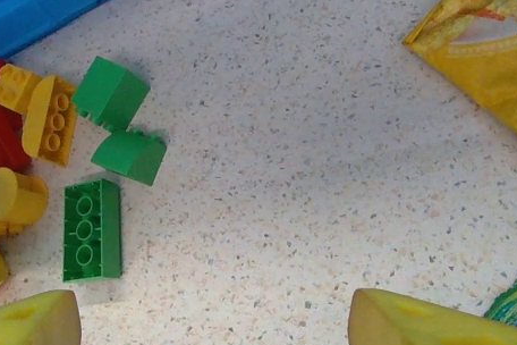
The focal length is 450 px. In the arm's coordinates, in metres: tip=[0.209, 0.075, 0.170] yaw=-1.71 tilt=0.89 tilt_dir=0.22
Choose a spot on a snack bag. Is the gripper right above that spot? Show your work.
Snack bag: at (511, 42)
Spot straight below the gripper: (335, 311)
Error right in the image ≈ 0.101 m
Error up in the image ≈ 0.121 m
Image right, in the arm's axes = (cos(yaw), sin(yaw)) = (cos(-1.71), sin(-1.71)) = (-0.139, -0.990)
Image up, in the arm's axes = (-sin(yaw), cos(yaw)) = (0.990, -0.139)
Move = error right · image right + error up · image up = 0.101 · (-0.139, -0.990) + 0.121 · (0.990, -0.139) = (0.106, -0.117) m
Goal = tip + move = (0.209, 0.075) + (0.106, -0.117) = (0.315, -0.042) m
Length of the move = √(0.106² + (-0.117)²) = 0.158 m
Lined up (within 0.02 m)? 0.158 ≥ 0.02, so no
